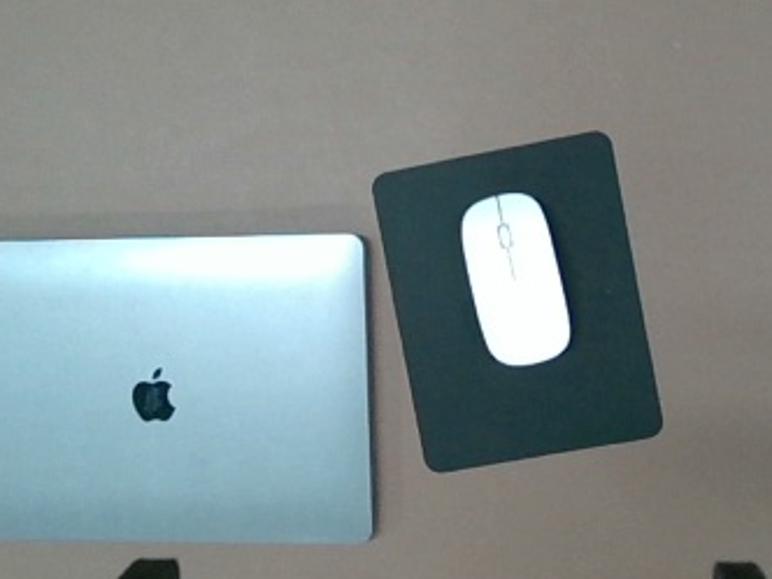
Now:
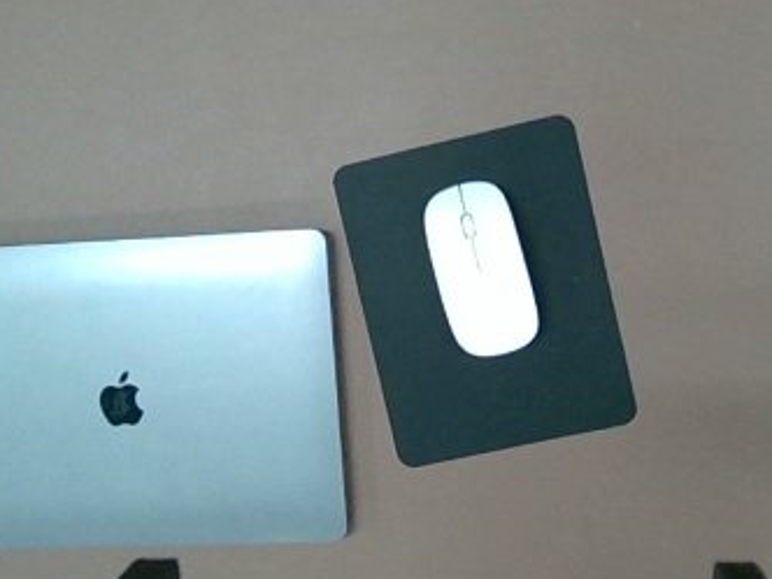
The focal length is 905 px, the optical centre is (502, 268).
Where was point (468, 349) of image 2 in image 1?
[499, 358]
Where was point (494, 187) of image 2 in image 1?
[531, 199]
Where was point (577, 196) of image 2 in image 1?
[612, 211]
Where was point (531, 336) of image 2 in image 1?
[562, 347]
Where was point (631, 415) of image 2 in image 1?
[657, 428]
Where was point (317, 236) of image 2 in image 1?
[354, 241]
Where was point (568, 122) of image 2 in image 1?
[605, 138]
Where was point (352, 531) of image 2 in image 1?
[376, 534]
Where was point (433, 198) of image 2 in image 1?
[471, 208]
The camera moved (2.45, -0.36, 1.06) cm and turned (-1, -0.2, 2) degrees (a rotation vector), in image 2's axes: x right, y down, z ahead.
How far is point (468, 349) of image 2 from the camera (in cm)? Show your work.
In image 1: (499, 358)
Lens distortion: small
Corrected for the turn = (499, 358) rotated by (1, 0.2, -2) degrees = (505, 342)
Shift in x = 505 − 468 = 37 px
Pixels from centre = 505 − 502 = 3 px
Depth = (focal length × move right − pixels from centre × move ahead) / shift = (905 × 2.45 − 3 × 1.06) / 37 = (2217.25 − 3.18) / 37 = 2214.07 / 37 = 59.8 cm
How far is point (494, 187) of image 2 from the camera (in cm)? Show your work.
In image 1: (531, 199)
Lens distortion: small
Corrected for the turn = (531, 199) rotated by (1, 0.2, -2) degrees = (532, 182)
Shift in x = 532 − 494 = 38 px
Pixels from centre = 532 − 502 = 30 px
Depth = (focal length × move right − pixels from centre × move ahead) / shift = (905 × 2.45 − 30 × 1.06) / 38 = (2217.25 − 31.8) / 38 = 2185.45 / 38 = 57.5 cm
